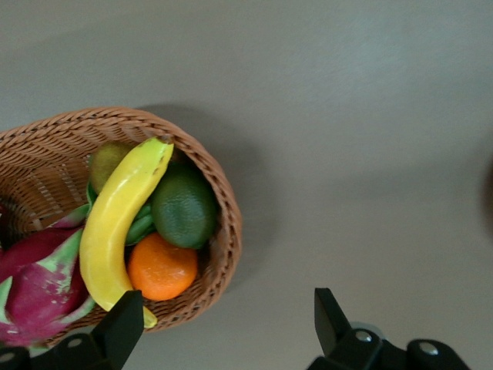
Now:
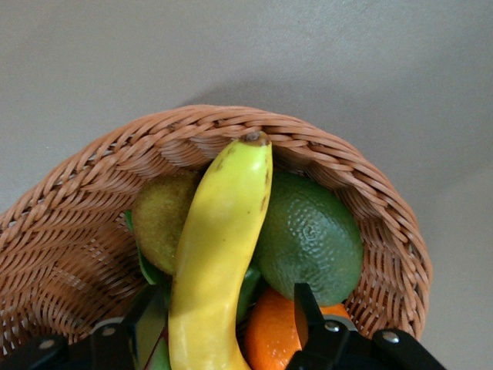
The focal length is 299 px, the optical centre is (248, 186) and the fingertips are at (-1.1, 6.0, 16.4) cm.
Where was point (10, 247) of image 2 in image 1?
[14, 146]
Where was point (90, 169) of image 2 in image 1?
[78, 122]
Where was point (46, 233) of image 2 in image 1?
[38, 147]
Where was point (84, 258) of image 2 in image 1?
[53, 174]
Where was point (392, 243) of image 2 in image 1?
[224, 224]
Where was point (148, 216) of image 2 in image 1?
[100, 159]
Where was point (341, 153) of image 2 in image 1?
[209, 164]
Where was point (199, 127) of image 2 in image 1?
[143, 123]
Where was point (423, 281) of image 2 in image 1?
[234, 252]
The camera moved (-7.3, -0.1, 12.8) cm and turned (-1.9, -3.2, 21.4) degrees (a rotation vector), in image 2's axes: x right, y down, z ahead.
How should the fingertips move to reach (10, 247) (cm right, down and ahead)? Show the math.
Match in image 1: (14, 146)
Lens distortion: small
Corrected for the turn = (14, 146) rotated by (1.9, 3.2, -21.4) degrees = (39, 220)
Disparity in x = 39 - 10 = 29 px
Pixels from centre = 39 - 248 = -209 px
Depth = (focal length · move right - pixels from centre · move ahead) / disparity = (299 · (-7.3) - (-209) · 12.8) / 29 = (-2182.7 - (-2675.2)) / 29 = 492.5 / 29 = 17.0 cm
Right of the camera ≈ -13.7 cm
Down from the camera ≈ 3.5 cm
From the fingertips = (right, down, depth) - fingertips = (-13.7, 3.5, 17.0) - (-1.1, 6.0, 16.4) = (-12.6, -2.5, 0.6) cm
Would the fingertips close on that exact spot? no
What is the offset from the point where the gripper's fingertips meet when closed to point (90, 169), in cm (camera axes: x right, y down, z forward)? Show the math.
Match in image 1: (78, 122)
Lens distortion: small
Corrected for the turn = (78, 122) rotated by (1.9, 3.2, -21.4) degrees = (86, 176)
Disparity in y = 176 - 169 = 7 px, too small to triangulate
Depth ≈ 15.7 cm
Right of the camera = (x - centre x) · depth / focal length = (90 - 248) · 15.7 / 299 = -8.3 cm
Down from the camera = (y - centre y) · depth / focal length = (169 - 186) · 15.7 / 299 = -0.9 cm
From the fingertips = (right, down, depth) - fingertips = (-8.3, -0.9, 15.7) - (-1.1, 6.0, 16.4) = (-7.2, -6.9, -0.7) cm
Would the fingertips close on that exact spot? no
